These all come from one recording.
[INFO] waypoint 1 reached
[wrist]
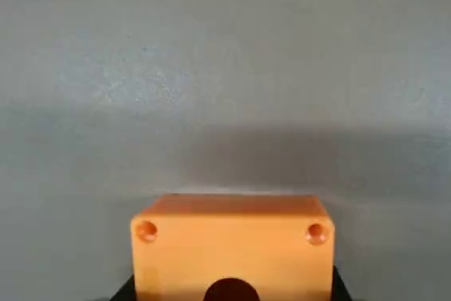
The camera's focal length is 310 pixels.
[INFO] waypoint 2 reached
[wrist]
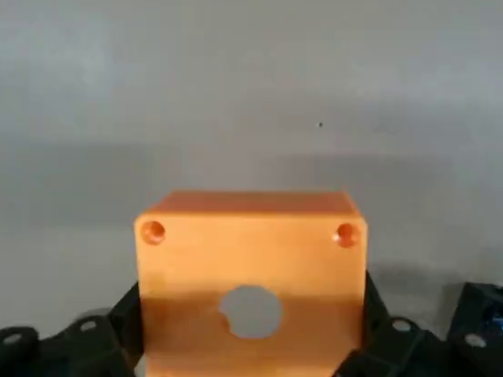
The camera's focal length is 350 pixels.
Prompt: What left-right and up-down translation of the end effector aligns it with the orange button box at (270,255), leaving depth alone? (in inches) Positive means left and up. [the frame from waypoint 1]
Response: -0.6, +1.0

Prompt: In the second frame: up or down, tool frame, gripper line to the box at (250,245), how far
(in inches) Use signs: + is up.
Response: +1.2

